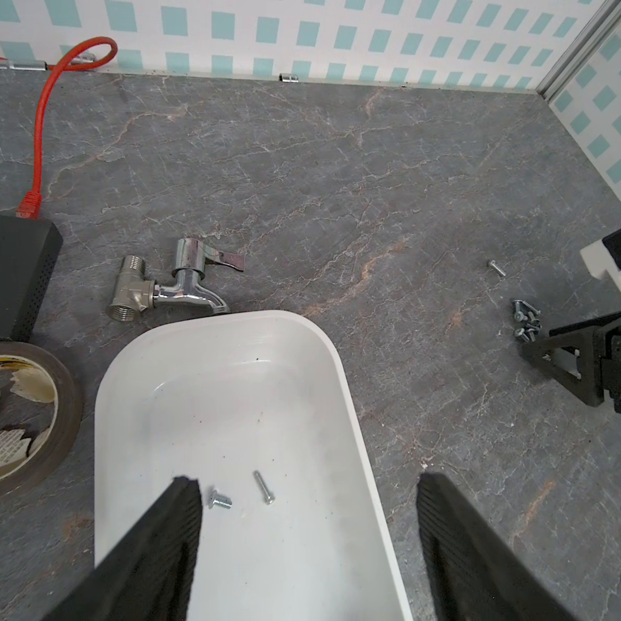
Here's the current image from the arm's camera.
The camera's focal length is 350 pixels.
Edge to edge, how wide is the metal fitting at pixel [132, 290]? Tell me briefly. The metal fitting at pixel [132, 290] measures 1.3in across.
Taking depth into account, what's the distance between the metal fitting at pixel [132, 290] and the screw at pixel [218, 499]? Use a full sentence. The real-world distance between the metal fitting at pixel [132, 290] and the screw at pixel [218, 499] is approximately 6.6in.
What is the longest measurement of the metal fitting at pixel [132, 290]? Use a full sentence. Taking its longest dimension, the metal fitting at pixel [132, 290] measures about 2.1in.
